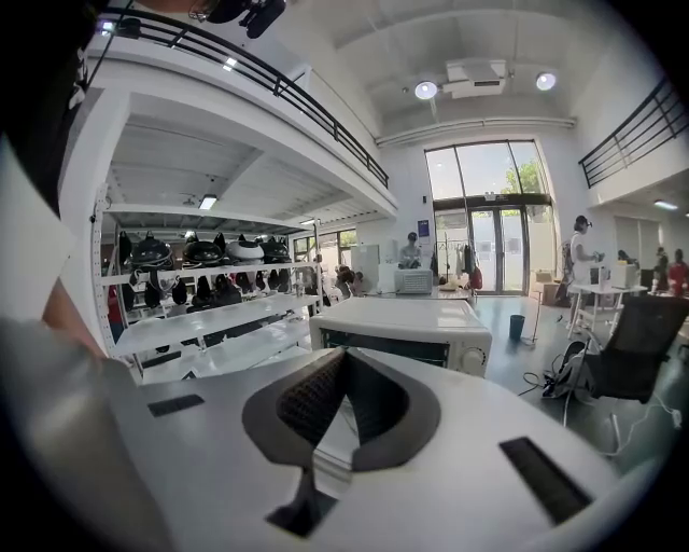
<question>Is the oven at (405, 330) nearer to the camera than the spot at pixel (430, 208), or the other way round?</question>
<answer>The oven at (405, 330)</answer>
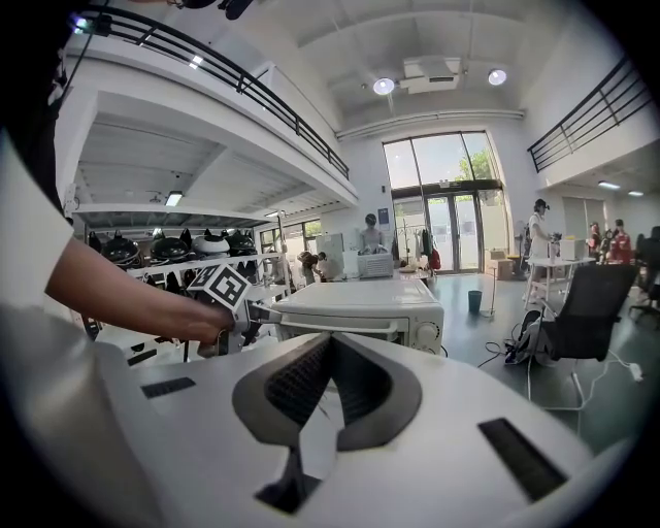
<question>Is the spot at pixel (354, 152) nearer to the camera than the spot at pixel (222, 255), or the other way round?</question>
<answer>The spot at pixel (222, 255)</answer>
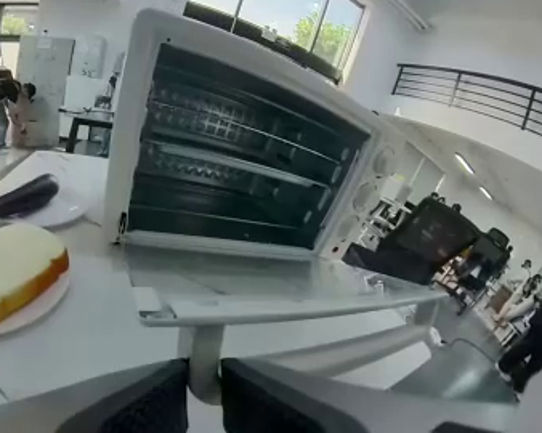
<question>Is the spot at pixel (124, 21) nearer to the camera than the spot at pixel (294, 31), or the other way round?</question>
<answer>The spot at pixel (124, 21)</answer>
